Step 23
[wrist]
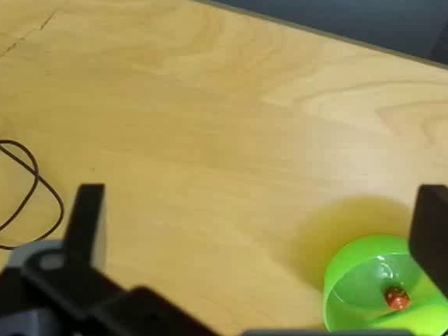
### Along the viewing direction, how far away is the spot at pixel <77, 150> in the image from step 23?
Roughly 49.6 centimeters

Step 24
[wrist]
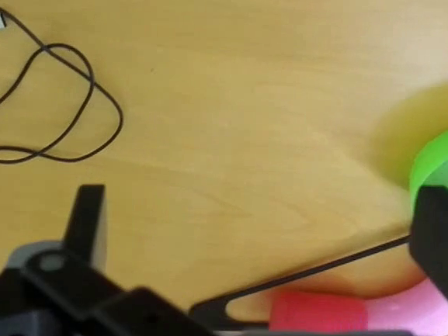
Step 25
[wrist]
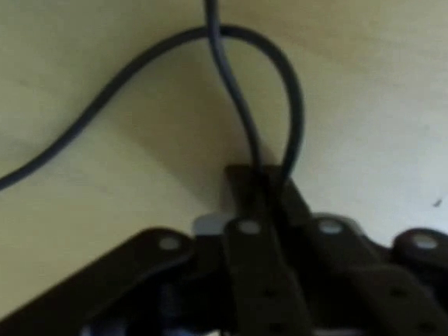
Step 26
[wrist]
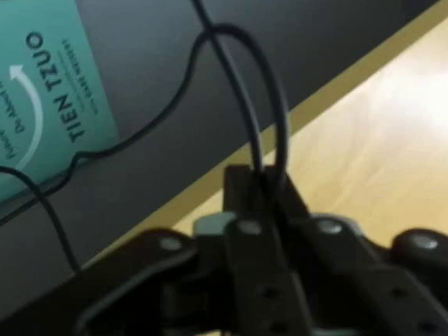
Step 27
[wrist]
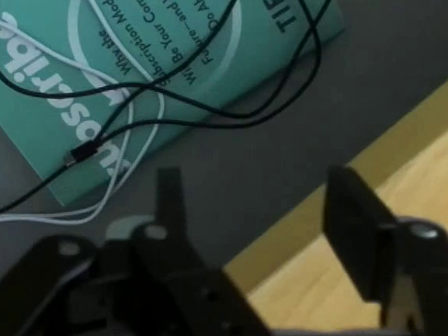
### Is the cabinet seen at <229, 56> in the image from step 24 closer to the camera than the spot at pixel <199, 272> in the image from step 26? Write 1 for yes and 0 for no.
0

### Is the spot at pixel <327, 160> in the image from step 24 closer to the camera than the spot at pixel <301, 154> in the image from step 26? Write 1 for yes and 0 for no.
0

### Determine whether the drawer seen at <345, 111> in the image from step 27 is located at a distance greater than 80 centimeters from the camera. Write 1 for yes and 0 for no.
0

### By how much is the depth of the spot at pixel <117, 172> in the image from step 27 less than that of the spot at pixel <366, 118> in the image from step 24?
10.9 centimeters

